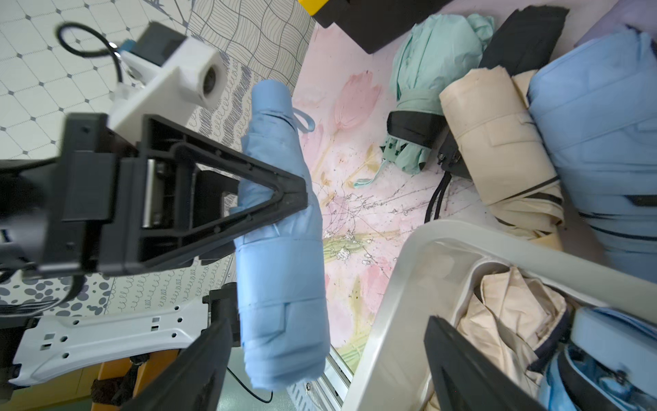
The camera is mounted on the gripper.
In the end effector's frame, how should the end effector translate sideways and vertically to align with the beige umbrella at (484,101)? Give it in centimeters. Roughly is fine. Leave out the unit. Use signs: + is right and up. [13, 7]
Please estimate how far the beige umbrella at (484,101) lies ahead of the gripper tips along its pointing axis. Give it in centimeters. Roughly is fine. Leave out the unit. 14
